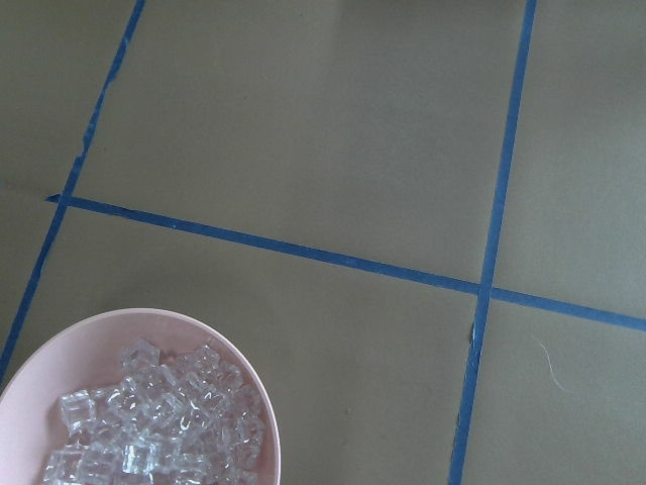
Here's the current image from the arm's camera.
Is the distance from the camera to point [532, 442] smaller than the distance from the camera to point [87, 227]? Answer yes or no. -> yes
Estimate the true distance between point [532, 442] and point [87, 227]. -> 43.7 centimeters
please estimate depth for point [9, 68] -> 48.8 centimeters
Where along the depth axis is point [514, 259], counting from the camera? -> 41.5 centimeters
